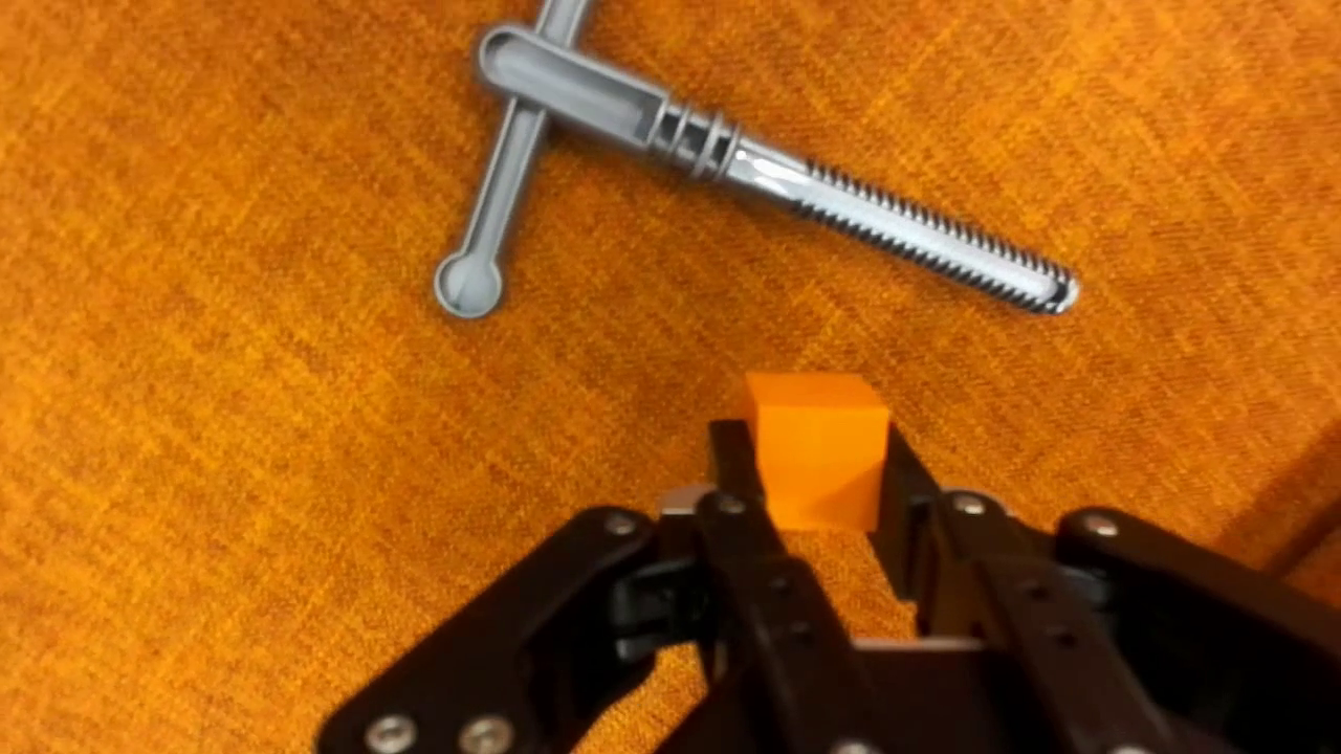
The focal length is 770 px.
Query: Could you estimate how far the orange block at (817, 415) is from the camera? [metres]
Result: It's 0.149 m away.
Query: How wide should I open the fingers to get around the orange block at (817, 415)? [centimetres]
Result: Probably around 2.6 cm.
